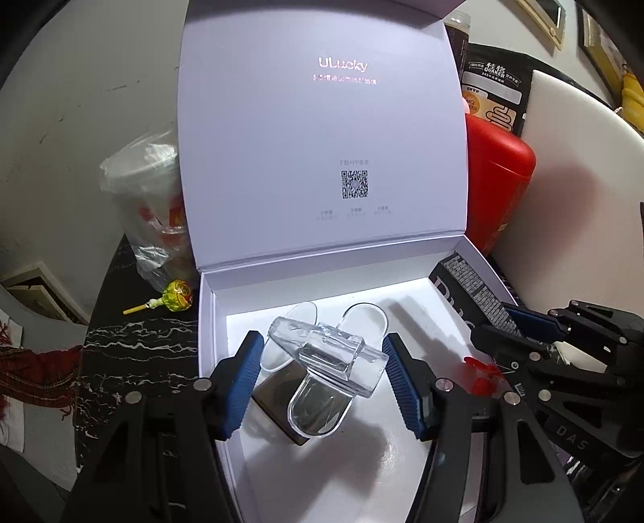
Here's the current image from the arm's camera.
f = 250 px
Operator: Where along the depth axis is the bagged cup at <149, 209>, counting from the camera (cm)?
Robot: It's 14.3 centimetres away.
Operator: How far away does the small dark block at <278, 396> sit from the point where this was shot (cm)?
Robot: The camera is 15.0 centimetres from the small dark block at <278, 396>.
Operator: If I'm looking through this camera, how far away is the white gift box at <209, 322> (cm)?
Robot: About 14.4 centimetres from the camera.
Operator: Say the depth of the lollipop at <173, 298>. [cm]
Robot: Maybe 18.2 centimetres.
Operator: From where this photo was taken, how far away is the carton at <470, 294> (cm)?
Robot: The depth is 13.5 centimetres.
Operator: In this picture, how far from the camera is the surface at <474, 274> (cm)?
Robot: It's about 14.7 centimetres away.
